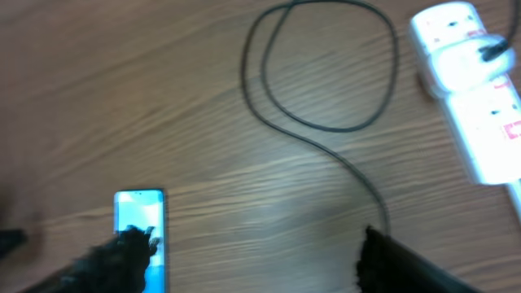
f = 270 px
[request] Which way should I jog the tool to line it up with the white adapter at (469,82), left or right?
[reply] right
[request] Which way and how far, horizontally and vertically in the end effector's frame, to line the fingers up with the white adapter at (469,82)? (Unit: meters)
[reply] right: 0.207m, up: 0.020m
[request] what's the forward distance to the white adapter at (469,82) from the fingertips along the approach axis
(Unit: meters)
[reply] approximately 0.190m
